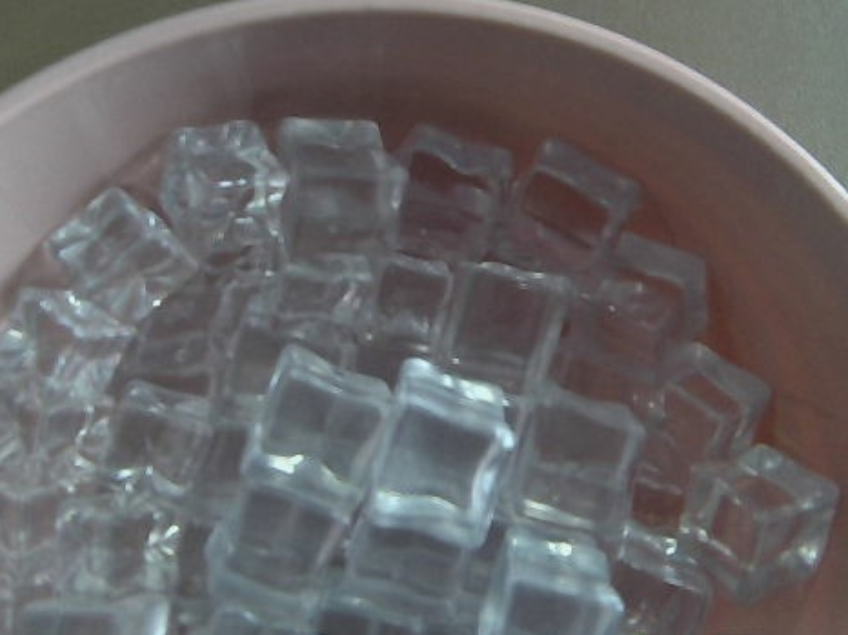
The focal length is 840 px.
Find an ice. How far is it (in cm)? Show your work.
Pixel: (757, 517)
Opposite edges: (688, 491), (819, 557)
Size in the image = √((819 − 688)² + (557 − 491)²) = 147 px
Actual size ≈ 2.9 cm
Depth = focal length × actual size ÷ size in the image = 840 × 2.9 ÷ 147 = 16.6 cm
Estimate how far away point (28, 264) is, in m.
0.16
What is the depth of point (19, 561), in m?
0.17
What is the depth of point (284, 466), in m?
0.17
